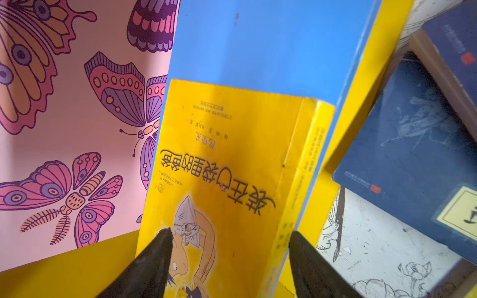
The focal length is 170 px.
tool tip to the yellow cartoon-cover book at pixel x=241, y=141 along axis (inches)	1.3
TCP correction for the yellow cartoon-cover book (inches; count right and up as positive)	[0.2, 1.7]
